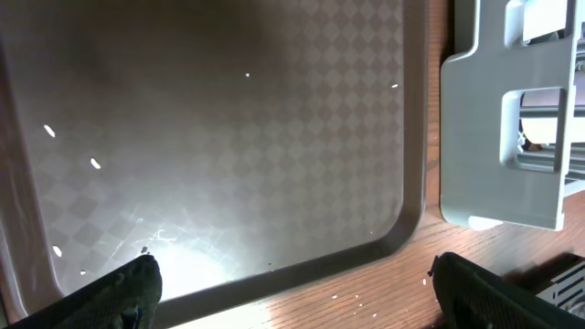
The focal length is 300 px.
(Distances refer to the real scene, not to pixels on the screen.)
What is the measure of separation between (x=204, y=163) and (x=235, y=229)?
0.178 ft

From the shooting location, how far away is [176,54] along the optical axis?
0.605 ft

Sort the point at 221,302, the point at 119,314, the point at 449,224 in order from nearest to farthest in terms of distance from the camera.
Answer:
the point at 119,314, the point at 221,302, the point at 449,224

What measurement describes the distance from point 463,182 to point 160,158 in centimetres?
26.6

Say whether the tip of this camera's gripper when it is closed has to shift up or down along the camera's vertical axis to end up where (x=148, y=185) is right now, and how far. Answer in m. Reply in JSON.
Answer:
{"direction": "up", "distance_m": 0.021}

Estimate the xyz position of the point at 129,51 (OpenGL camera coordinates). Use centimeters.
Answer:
(-9.8, 6.7, -17.3)

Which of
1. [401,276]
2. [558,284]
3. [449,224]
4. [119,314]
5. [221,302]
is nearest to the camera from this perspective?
[119,314]

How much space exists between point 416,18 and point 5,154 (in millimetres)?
301

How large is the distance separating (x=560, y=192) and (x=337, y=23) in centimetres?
21.0

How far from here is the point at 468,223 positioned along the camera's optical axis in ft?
0.97

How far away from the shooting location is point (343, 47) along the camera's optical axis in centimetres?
23.4

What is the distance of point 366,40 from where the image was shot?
24.2 centimetres

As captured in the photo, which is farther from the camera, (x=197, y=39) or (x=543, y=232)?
(x=543, y=232)

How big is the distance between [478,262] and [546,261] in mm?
162

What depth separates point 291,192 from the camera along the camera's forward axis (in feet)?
0.76

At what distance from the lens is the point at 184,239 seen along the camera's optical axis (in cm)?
20.2

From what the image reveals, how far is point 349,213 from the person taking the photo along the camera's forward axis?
259 millimetres

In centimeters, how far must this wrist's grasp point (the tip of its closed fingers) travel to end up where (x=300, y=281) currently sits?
15.4

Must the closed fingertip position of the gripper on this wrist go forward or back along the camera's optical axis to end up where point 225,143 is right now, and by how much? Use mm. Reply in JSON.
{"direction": "forward", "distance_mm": 110}

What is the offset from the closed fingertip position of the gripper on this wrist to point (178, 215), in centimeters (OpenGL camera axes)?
(-7.7, 0.0, -10.3)

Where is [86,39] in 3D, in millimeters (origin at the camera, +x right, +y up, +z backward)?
(-116, 70, -164)

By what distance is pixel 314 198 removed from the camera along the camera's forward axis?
0.793ft

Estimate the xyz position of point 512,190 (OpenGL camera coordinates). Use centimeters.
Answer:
(18.2, -2.1, -24.6)

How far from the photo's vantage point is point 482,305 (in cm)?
7.3

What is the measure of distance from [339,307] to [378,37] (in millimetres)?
242

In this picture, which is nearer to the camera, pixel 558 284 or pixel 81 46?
pixel 81 46

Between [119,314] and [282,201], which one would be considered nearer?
[119,314]
